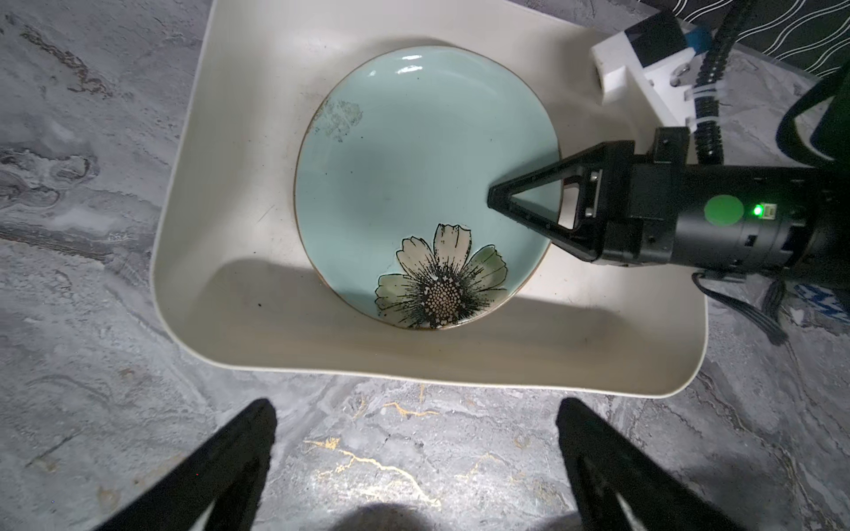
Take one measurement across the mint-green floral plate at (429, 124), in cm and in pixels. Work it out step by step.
Physical size ≈ 20.2 cm
Edge pixels: (409, 327), (440, 46)
Size in the image = sqrt((440 - 409)^2 + (327 - 46)^2) = 283 px
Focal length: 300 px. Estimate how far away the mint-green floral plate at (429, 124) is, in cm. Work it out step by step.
Depth = focal length * physical size / size in the image = 300 * 20.2 / 283 = 21.4 cm
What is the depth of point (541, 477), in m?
0.256
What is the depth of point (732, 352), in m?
0.314
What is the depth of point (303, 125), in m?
0.238
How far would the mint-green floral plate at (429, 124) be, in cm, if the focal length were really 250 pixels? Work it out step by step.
Depth = focal length * physical size / size in the image = 250 * 20.2 / 283 = 17.8 cm
